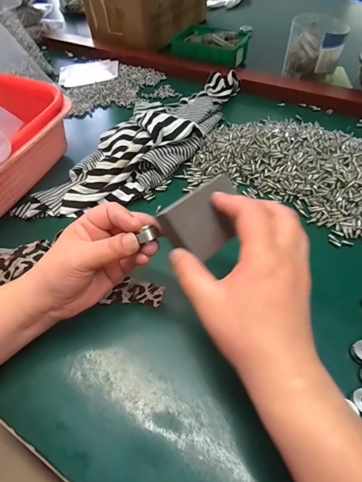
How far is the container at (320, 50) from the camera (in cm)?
57.4
